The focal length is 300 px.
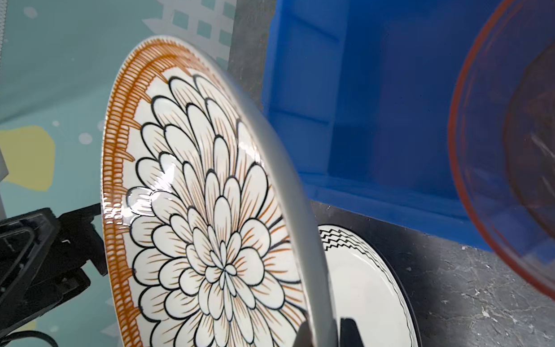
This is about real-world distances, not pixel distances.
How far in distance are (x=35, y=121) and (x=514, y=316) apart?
0.732 meters

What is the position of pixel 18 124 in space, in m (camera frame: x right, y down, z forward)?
(-0.426, -0.078, 0.591)

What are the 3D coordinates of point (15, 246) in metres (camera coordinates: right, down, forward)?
(-0.170, 0.045, 0.234)

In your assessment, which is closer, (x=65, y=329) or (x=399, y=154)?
(x=399, y=154)

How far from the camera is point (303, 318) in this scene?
12.3cm

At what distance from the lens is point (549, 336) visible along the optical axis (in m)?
0.178

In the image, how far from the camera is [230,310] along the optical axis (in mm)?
175

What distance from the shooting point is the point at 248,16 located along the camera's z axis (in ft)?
2.011

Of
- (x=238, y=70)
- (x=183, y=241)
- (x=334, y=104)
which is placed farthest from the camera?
(x=238, y=70)

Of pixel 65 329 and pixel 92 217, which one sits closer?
pixel 92 217

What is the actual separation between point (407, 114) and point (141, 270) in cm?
25.2

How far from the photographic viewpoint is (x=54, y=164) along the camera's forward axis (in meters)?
0.623

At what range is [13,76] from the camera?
57.7 centimetres

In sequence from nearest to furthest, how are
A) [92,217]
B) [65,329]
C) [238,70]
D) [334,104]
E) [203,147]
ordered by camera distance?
[203,147]
[92,217]
[334,104]
[238,70]
[65,329]

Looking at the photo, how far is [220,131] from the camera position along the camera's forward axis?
5.87 inches

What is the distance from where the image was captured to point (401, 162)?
280 mm

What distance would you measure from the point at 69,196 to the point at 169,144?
560 mm

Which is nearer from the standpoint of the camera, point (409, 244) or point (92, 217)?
point (409, 244)

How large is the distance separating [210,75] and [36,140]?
627 millimetres

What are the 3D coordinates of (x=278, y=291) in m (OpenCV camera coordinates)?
(0.001, 0.049, 0.137)

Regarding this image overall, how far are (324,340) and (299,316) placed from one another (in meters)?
0.054

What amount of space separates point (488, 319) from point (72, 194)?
0.695 m

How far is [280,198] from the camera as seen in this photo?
0.078m
